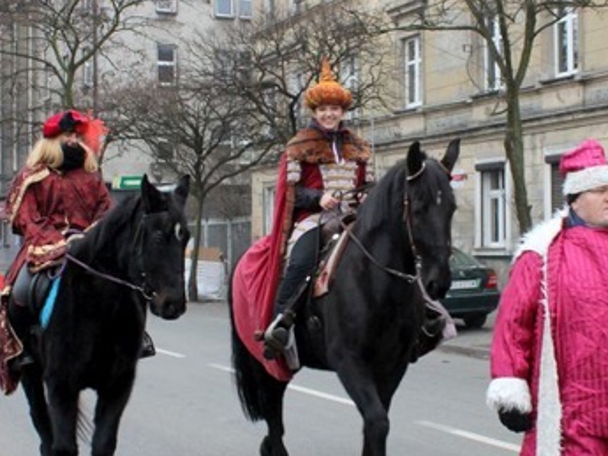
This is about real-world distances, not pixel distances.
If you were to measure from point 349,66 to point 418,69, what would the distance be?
5152mm

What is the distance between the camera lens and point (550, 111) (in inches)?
1059

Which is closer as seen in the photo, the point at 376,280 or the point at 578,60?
the point at 376,280

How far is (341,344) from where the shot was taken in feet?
21.8

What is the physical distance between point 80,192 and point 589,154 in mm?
3566

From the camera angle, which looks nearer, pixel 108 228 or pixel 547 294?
pixel 547 294

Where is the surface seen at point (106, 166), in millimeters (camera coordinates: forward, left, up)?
(55702, 9264, 2904)

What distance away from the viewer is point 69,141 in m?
7.26

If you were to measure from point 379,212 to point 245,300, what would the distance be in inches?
59.4

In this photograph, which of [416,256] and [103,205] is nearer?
[416,256]

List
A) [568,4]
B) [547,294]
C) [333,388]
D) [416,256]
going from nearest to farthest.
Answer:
[547,294] → [416,256] → [333,388] → [568,4]

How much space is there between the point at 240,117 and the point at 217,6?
27.8 m

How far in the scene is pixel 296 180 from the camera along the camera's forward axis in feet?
24.0

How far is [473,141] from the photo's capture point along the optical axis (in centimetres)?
3009

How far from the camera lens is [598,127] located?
82.2ft

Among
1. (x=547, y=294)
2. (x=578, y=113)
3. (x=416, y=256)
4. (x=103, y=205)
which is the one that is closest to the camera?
(x=547, y=294)

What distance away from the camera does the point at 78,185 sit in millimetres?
7260

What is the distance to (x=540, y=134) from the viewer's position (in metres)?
27.3

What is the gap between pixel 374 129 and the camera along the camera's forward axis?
114 feet

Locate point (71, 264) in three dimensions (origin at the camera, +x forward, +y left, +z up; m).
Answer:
(6.61, 1.29, -0.21)

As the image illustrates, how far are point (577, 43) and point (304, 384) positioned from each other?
1541 centimetres

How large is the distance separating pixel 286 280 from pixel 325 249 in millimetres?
304

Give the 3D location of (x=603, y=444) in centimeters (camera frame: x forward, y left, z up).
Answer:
(454, -116, -84)
